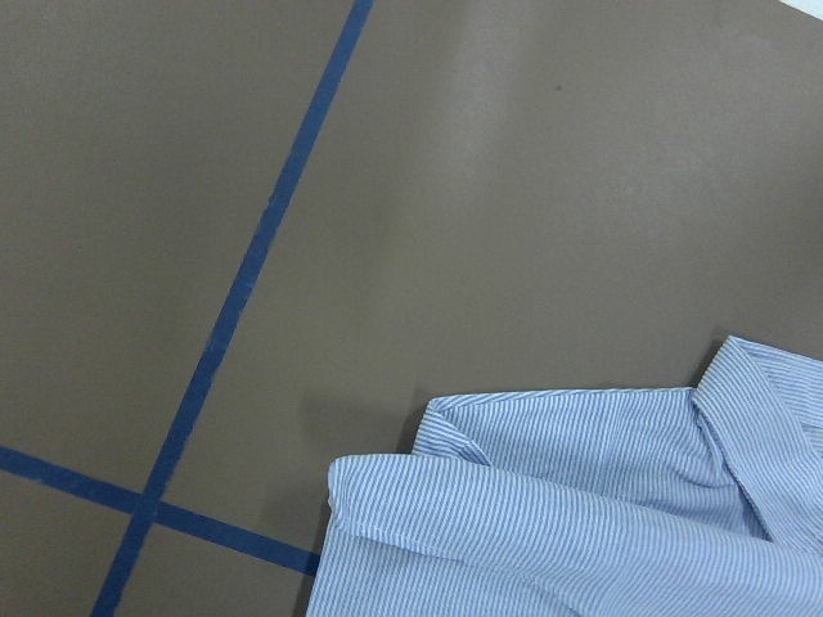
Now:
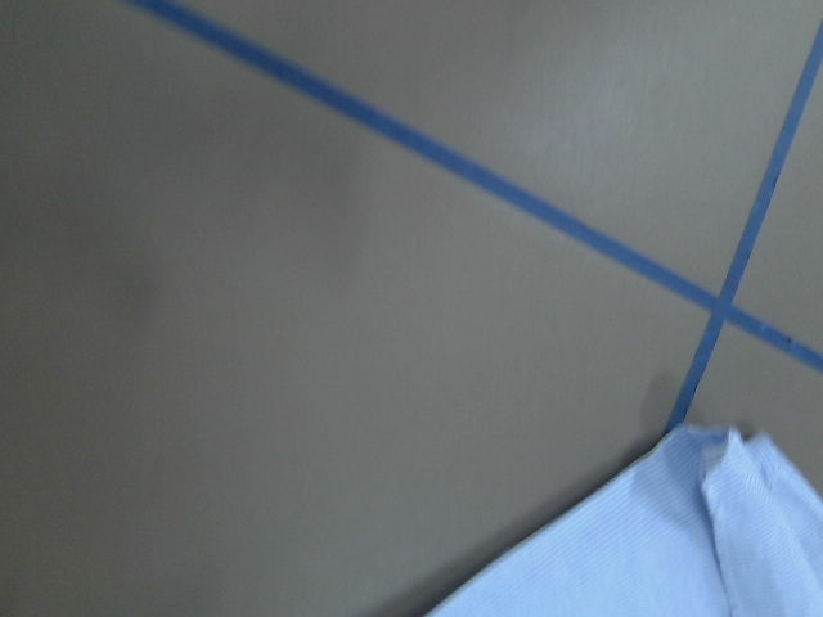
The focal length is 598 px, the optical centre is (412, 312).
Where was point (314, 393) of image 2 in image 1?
out of view
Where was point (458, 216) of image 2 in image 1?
out of view
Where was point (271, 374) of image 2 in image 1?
out of view
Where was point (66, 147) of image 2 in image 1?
out of view
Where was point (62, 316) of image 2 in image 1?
out of view
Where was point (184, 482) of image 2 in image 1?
out of view
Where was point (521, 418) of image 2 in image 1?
out of view
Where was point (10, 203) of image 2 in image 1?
out of view
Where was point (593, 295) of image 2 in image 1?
out of view
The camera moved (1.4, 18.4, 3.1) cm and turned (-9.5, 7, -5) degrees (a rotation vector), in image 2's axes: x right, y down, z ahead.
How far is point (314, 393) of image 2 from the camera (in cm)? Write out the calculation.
Match in image 1: out of view, so can't triangulate
Depth by eye ≈ 27.5 cm
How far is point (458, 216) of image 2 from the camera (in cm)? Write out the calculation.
Match in image 1: out of view, so can't triangulate
Depth by eye ≈ 29.2 cm
